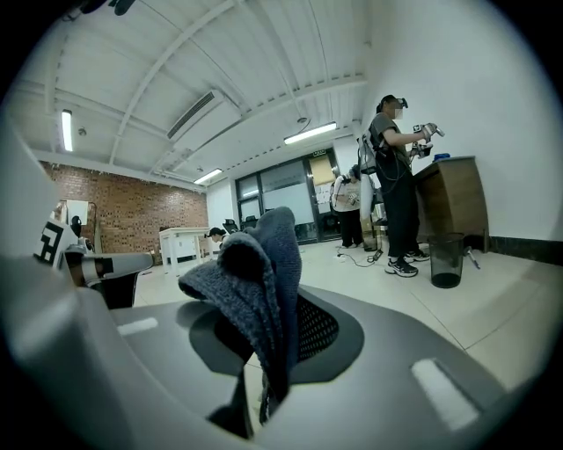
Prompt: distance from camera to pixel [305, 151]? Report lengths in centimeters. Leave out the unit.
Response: 365.4

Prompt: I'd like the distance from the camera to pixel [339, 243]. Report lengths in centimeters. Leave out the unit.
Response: 268.1

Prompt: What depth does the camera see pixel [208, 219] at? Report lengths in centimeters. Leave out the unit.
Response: 476.7

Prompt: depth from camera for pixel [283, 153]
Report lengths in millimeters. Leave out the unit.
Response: 3729

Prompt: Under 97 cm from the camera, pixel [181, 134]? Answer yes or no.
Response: no

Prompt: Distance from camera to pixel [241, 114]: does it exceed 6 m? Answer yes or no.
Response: no

